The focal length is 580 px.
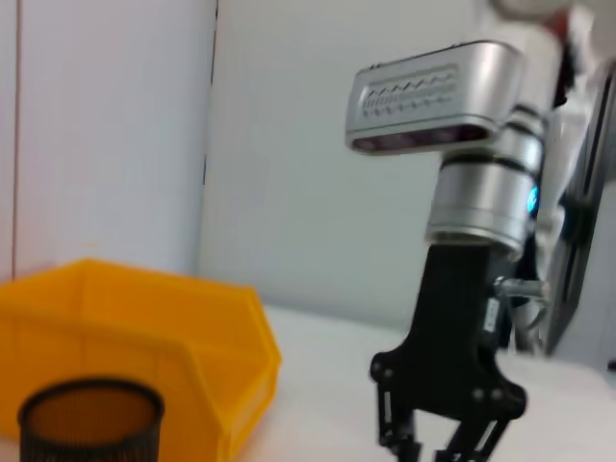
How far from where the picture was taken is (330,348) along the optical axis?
0.74 meters

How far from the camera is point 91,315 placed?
0.58 metres

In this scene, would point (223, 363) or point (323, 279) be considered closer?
point (223, 363)

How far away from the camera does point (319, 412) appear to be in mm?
580

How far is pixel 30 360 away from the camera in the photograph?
0.46 meters

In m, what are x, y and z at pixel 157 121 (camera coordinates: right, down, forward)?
(-0.179, -0.139, 0.734)

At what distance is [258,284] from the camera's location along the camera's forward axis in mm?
910

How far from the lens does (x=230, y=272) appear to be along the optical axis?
3.013 ft

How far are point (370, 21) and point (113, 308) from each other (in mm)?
498

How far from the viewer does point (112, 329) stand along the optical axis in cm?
43.0

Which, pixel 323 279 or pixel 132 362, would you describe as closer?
pixel 132 362

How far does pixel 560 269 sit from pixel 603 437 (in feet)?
4.75

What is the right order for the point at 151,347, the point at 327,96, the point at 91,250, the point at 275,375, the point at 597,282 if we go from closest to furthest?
the point at 151,347 < the point at 275,375 < the point at 91,250 < the point at 327,96 < the point at 597,282

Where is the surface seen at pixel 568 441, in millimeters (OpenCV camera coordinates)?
(261, 204, 579)

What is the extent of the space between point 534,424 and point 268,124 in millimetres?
522

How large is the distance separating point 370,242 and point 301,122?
0.20m

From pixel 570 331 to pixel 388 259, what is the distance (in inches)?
53.65

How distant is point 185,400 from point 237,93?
0.54m

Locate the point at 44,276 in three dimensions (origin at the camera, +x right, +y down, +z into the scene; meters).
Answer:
(-0.230, 0.039, 0.529)

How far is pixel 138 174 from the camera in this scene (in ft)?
2.34

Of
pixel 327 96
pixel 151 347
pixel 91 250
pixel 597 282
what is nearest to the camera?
pixel 151 347

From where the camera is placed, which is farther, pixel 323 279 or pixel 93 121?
pixel 323 279

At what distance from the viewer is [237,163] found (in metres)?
0.88
